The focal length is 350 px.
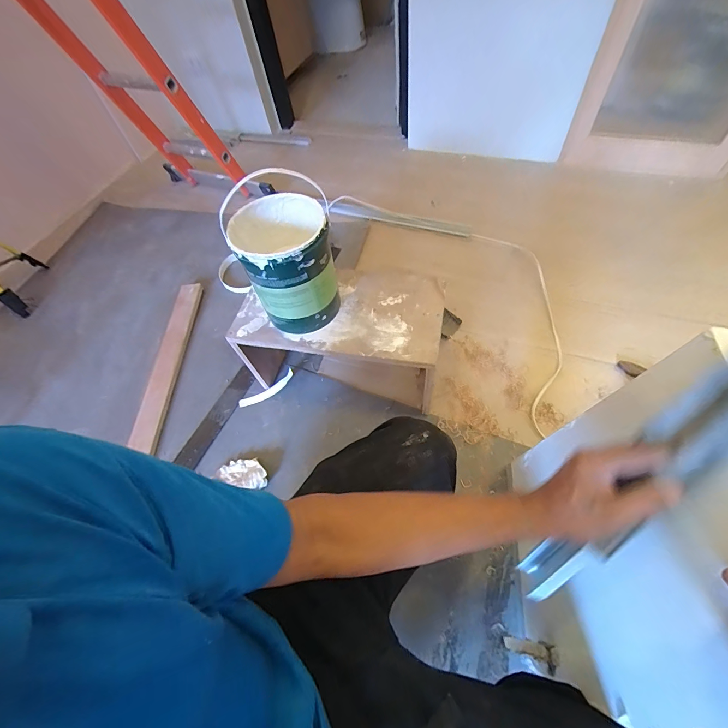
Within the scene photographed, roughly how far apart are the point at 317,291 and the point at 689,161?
1.360 metres

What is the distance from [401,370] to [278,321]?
0.370 meters

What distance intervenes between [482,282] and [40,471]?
43.82 inches

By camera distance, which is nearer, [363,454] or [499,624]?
[363,454]

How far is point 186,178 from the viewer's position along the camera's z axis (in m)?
1.405

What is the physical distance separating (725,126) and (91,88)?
1.944 metres

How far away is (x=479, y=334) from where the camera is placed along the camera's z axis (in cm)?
97.7

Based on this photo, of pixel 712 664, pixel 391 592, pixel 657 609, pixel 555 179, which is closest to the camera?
pixel 712 664

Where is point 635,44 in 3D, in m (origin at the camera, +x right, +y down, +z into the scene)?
(0.959, -1.129, 1.228)

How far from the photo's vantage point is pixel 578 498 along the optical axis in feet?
1.081

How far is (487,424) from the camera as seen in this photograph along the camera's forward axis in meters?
0.830

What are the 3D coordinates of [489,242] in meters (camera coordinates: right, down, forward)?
(0.419, -0.406, 1.162)

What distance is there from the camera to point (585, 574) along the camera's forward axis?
0.443 metres

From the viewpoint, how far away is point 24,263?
3.855 ft

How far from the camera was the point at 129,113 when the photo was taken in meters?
1.149

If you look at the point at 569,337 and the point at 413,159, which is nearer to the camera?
the point at 569,337

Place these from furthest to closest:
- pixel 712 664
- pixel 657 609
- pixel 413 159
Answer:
pixel 413 159, pixel 657 609, pixel 712 664

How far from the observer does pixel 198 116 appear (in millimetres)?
1069

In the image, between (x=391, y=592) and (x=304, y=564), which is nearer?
(x=304, y=564)

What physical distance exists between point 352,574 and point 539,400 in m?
0.663

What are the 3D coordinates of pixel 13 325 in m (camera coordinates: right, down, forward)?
(-1.165, -0.128, 1.157)

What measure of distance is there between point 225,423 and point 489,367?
700 mm

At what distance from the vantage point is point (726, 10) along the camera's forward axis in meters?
1.082
